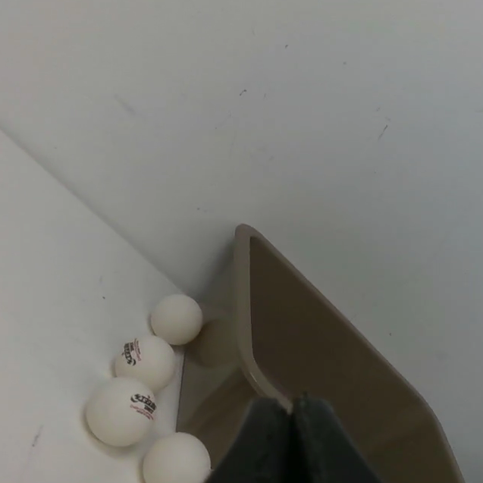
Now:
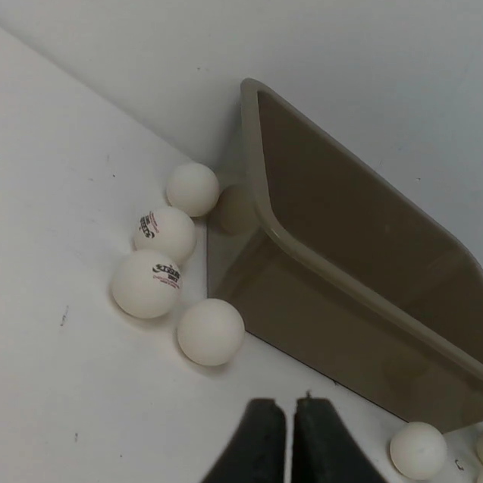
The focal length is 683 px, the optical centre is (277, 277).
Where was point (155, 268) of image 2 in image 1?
[134, 397]
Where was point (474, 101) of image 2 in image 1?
[447, 270]
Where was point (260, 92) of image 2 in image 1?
[253, 237]
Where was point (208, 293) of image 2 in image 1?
[177, 426]
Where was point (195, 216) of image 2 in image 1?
[175, 345]
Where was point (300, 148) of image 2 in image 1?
[282, 291]
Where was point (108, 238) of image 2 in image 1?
[90, 360]
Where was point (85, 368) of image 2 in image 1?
out of view
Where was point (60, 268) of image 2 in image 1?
[40, 386]
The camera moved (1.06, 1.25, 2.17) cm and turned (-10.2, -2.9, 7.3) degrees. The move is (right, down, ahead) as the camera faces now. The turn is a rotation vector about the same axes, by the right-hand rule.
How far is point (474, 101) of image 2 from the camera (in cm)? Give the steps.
Same point in image 1: (447, 270)
Lens distortion: small
Corrected for the turn = (447, 270) rotated by (10.2, 2.9, -7.3) degrees = (478, 121)
Parallax in y = 121 - 101 = 20 px
Pixels from centre = 121 - 277 = -156 px
Depth = (focal length * move down - pixels from centre * move ahead) / parallax = (683 * 1.25 - (-156) * 2.17) / 20 = (853.75 - (-338.52)) / 20 = 1192.27 / 20 = 59.6 cm
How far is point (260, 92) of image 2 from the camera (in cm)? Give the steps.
Same point in image 1: (253, 237)
Lens distortion: small
Corrected for the turn = (253, 237) rotated by (10.2, 2.9, -7.3) degrees = (274, 114)
Parallax in y = 114 - 92 = 22 px
Pixels from centre = 114 - 277 = -163 px
Depth = (focal length * move down - pixels from centre * move ahead) / parallax = (683 * 1.25 - (-163) * 2.17) / 22 = (853.75 - (-353.71)) / 22 = 1207.46 / 22 = 54.9 cm
